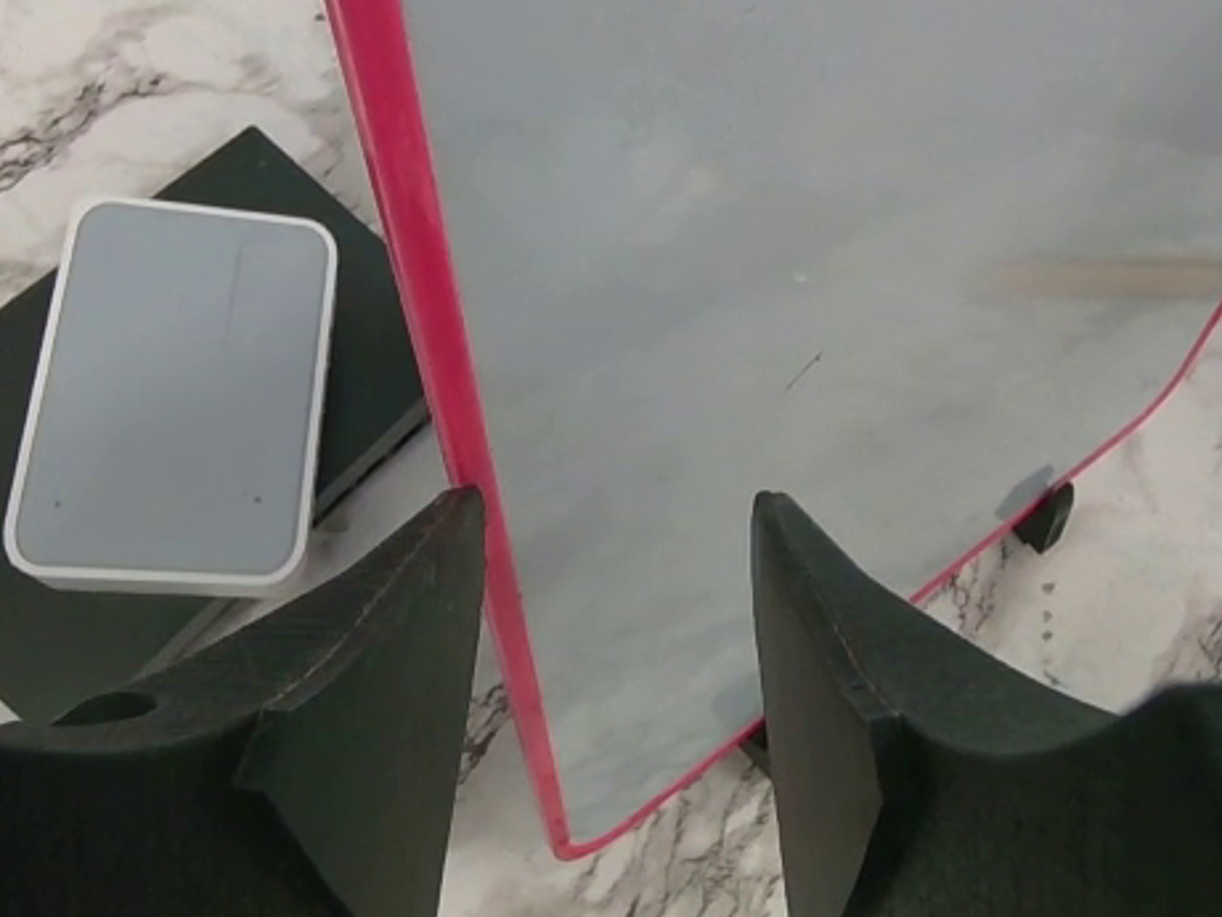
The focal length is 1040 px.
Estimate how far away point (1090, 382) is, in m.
0.340
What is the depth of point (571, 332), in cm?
14.2
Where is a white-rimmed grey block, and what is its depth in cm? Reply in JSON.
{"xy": [168, 449], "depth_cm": 26.3}
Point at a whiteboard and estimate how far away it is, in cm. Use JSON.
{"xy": [876, 86], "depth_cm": 15.1}
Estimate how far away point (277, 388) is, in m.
0.275
